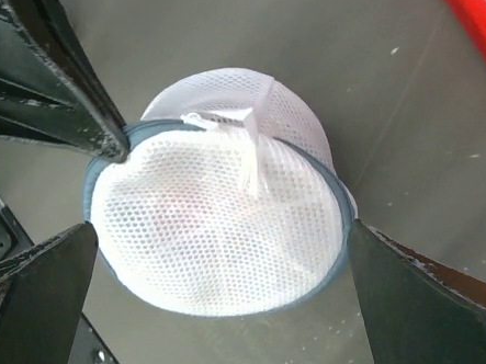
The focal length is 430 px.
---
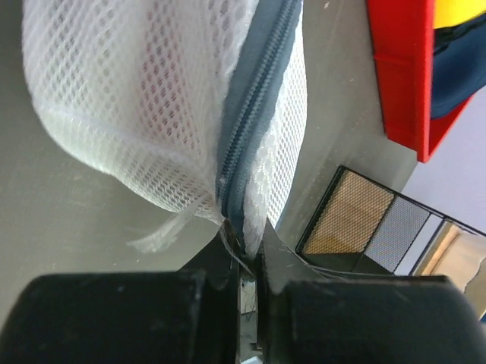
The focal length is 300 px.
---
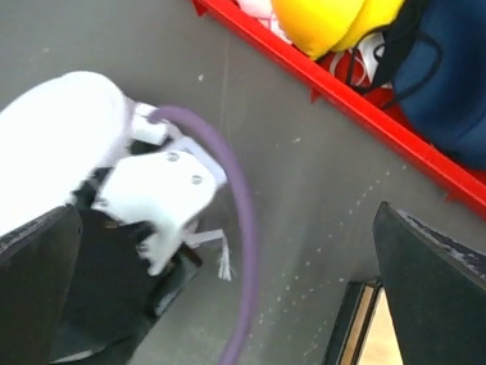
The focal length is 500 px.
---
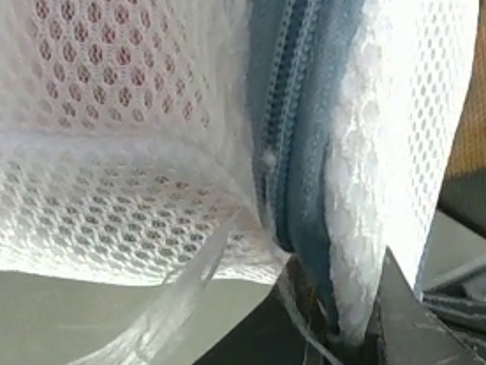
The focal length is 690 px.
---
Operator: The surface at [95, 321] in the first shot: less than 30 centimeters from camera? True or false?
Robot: false
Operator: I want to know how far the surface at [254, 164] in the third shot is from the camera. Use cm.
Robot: 46.6 centimeters
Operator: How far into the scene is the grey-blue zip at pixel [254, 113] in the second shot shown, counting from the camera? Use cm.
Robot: 9.0 centimeters
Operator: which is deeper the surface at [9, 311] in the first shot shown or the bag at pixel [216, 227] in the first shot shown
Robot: the bag at pixel [216, 227] in the first shot shown
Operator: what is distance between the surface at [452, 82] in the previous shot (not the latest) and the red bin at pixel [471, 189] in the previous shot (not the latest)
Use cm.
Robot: 10.0 centimeters
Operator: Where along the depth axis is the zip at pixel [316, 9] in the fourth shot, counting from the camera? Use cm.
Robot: 9.4 centimeters
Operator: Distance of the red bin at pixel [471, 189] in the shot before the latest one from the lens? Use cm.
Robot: 36.5 centimeters
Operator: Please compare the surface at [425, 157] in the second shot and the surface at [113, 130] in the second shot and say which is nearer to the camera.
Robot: the surface at [113, 130] in the second shot
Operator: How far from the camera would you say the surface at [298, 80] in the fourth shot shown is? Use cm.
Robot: 9.6 centimeters
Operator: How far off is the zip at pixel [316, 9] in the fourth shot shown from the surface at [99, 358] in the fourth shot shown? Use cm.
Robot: 28.6 centimeters
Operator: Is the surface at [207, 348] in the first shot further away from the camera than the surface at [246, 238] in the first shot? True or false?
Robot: true
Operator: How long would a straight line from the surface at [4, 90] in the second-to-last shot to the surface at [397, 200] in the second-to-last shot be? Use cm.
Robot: 40.3 centimeters
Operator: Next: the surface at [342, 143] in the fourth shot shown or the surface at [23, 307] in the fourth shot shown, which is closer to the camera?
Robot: the surface at [342, 143] in the fourth shot shown
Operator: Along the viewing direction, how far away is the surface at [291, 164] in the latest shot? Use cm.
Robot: 10.0 centimeters
